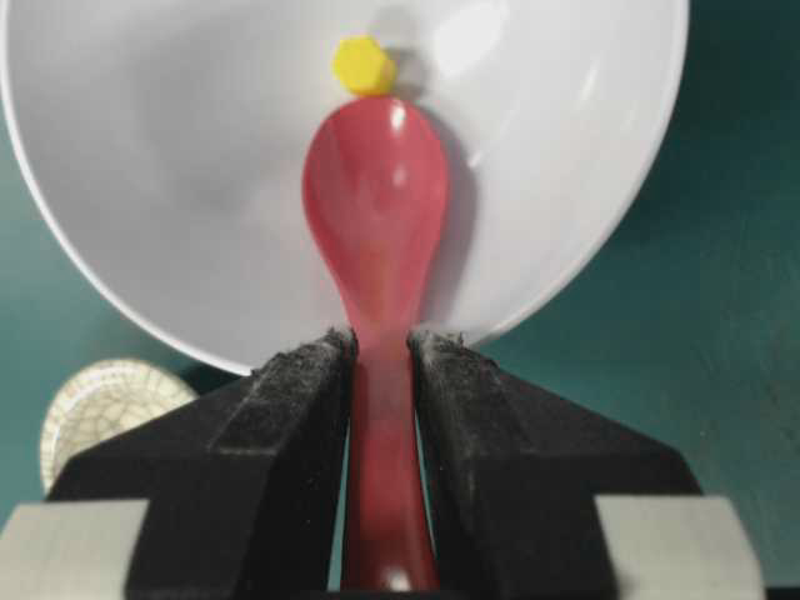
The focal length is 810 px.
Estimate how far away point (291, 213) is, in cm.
21.1
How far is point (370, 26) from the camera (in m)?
0.211
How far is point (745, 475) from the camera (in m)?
0.218
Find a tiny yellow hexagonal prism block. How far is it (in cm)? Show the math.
Pixel: (364, 65)
Endpoints: (331, 66), (395, 66)
Size in the image = 395 - 331 = 64 px
Actual size ~ 1.6 cm
Distance = focal length * actual size / size in the image = 810 * 1.6 / 64 = 20.2 cm
